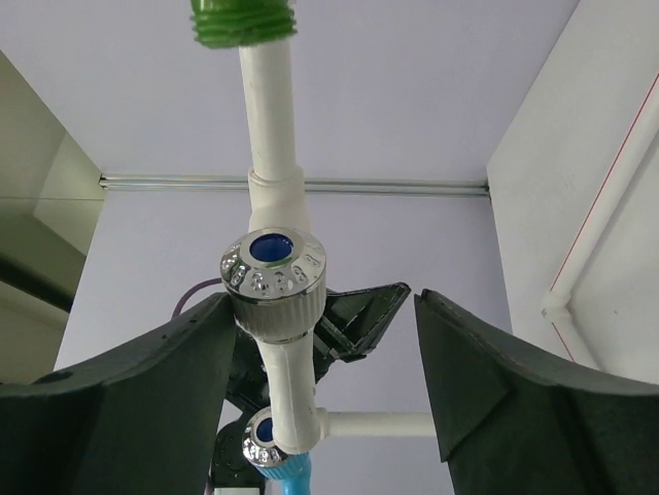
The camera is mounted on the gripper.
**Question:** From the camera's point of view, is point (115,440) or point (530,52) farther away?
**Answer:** point (530,52)

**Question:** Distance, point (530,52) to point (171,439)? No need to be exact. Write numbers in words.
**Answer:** seven hundred sixty-one millimetres

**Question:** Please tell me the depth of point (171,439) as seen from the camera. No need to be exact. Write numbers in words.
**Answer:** eighty-nine millimetres

